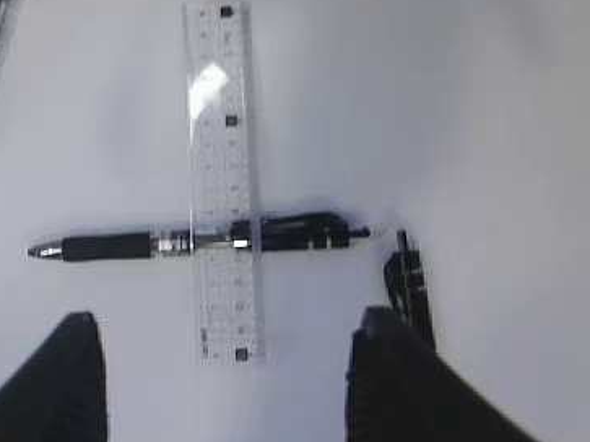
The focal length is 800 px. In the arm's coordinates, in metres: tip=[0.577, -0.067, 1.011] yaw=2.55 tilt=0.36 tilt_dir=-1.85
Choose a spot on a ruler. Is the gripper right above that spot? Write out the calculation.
Ruler: pixel (223, 181)
Where the gripper would land: (273, 179)
Gap right in the image ≈ -0.021 m
Gap up in the image ≈ 0.000 m
Image right, in the arm's axes = (cos(yaw), sin(yaw)) = (cos(2.55), sin(2.55)) = (-0.830, 0.558)
Image up, in the arm's axes = (-sin(yaw), cos(yaw)) = (-0.558, -0.830)
Move = gap right * image right + gap up * image up = -0.021 * (-0.830, 0.558) + 0.000 * (-0.558, -0.830) = (0.017, -0.012) m
New position = tip + move = (0.577, -0.067) + (0.017, -0.012) = (0.594, -0.079) m
Length of the move = sqrt(0.017^2 + (-0.012)^2) = 0.021 m
Lined up (within 0.02 m)? 0.021 >= 0.02, so no
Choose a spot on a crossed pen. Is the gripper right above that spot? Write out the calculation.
Crossed pen: pixel (194, 241)
Where the gripper would land: (273, 179)
Gap right in the image ≈ -0.033 m
Gap up in the image ≈ -0.026 m
Image right, in the arm's axes = (cos(yaw), sin(yaw)) = (cos(2.55), sin(2.55)) = (-0.830, 0.558)
Image up, in the arm's axes = (-sin(yaw), cos(yaw)) = (-0.558, -0.830)
Move = gap right * image right + gap up * image up = -0.033 * (-0.830, 0.558) + (-0.026) * (-0.558, -0.830) = (0.042, 0.003) m
New position = tip + move = (0.577, -0.067) + (0.042, 0.003) = (0.619, -0.064) m
Length of the move = sqrt(0.042^2 + 0.003^2) = 0.042 m
Lined up (within 0.02 m)? 0.042 >= 0.02, so no
